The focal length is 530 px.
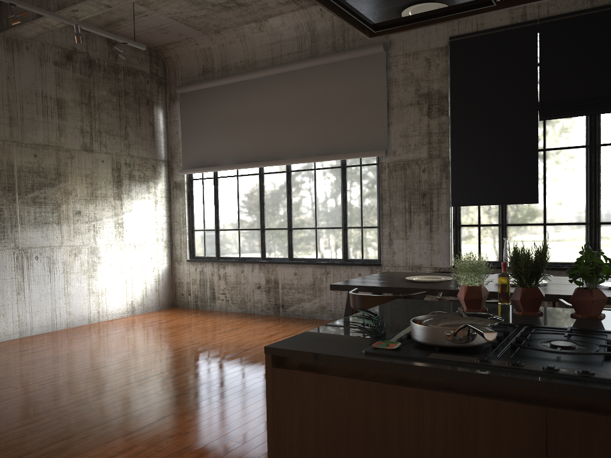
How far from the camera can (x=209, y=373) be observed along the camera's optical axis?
6021 mm

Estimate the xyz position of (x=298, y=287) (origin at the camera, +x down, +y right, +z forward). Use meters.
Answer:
(0.74, -0.13, 9.47)

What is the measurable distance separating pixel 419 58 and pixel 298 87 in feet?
7.11

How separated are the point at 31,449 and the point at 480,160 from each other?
658 cm

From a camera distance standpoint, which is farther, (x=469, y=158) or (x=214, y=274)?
(x=214, y=274)

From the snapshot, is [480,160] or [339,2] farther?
[480,160]

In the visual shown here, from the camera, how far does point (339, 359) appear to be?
5.48 feet

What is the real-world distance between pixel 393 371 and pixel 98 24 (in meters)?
9.63

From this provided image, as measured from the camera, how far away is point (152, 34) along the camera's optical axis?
32.2ft

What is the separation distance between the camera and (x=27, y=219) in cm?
836

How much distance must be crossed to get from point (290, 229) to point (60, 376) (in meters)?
4.70

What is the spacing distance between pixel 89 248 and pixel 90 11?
3945 millimetres

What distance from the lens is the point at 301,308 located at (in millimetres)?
9450

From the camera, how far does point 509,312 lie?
2.38 m

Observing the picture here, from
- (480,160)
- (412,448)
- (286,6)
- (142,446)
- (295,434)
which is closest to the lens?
(412,448)

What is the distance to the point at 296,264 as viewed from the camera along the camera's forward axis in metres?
9.47

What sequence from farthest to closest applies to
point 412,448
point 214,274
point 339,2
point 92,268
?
point 214,274
point 92,268
point 339,2
point 412,448

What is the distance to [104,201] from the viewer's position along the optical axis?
9578 millimetres

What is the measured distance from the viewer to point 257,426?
4.42m

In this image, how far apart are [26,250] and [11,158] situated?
4.68ft

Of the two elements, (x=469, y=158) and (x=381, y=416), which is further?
(x=469, y=158)

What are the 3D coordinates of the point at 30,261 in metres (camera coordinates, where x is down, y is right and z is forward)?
(0.25, -4.36, 8.40)

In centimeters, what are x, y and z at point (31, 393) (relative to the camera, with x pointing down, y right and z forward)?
(152, -281, 542)
